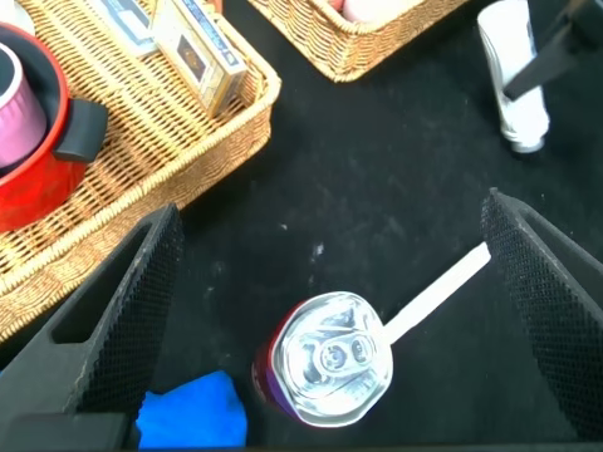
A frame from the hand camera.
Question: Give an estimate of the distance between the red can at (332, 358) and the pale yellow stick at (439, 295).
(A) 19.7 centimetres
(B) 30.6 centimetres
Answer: (A)

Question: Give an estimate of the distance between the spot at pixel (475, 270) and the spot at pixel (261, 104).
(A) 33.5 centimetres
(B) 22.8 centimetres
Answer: (B)

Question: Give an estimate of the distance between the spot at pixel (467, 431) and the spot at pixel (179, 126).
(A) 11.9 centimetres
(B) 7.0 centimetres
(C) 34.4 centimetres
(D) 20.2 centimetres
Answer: (C)

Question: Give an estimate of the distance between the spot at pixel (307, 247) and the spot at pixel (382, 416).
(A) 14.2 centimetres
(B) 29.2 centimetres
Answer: (A)

